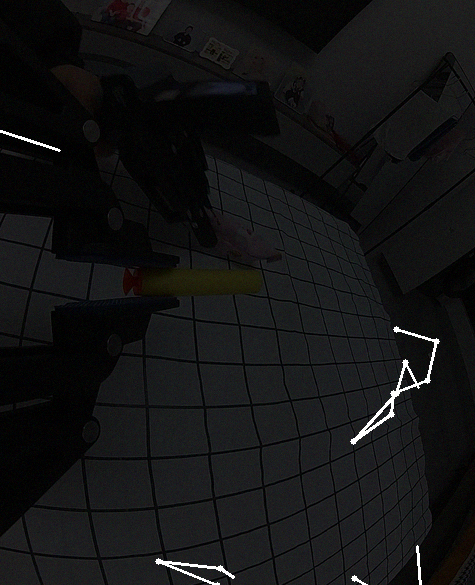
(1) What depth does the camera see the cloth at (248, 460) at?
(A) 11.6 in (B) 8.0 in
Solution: B
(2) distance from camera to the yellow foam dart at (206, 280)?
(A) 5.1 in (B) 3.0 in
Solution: A
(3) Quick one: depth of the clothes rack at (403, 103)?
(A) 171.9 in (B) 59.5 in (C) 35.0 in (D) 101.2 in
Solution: C
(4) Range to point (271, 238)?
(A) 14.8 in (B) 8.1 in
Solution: A
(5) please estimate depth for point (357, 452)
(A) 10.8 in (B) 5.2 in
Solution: A
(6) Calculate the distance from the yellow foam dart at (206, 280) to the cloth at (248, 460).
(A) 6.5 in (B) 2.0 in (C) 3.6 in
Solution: A
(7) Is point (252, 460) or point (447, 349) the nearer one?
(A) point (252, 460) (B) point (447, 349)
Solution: A
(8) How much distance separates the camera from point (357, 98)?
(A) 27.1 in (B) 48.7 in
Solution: B
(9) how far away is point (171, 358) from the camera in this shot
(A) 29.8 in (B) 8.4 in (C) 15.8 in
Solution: B
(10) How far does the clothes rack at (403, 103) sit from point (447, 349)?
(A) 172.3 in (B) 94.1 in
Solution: B
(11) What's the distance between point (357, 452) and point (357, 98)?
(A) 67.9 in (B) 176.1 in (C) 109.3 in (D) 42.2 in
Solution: A
